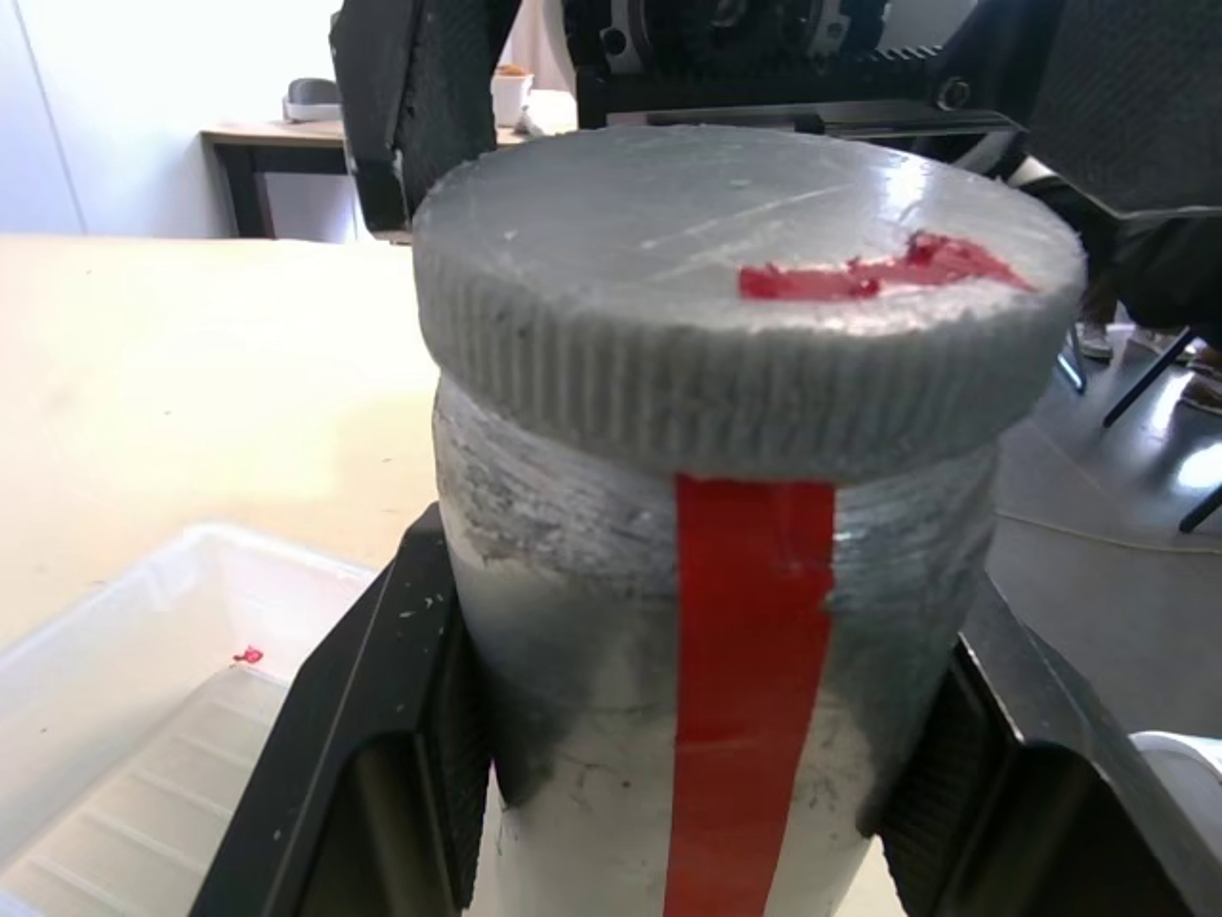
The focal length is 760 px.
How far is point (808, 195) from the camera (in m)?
0.063
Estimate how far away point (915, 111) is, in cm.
10.9
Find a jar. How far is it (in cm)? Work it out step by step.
Pixel: (659, 671)
Edge pixels: (443, 522), (993, 522)
Span in pixels = 993 - 443 = 550 px
True span ~ 4.4 cm
Depth = focal length * true span / span in pixels = 760 * 4.4 / 550 = 6.1 cm
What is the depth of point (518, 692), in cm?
6.3
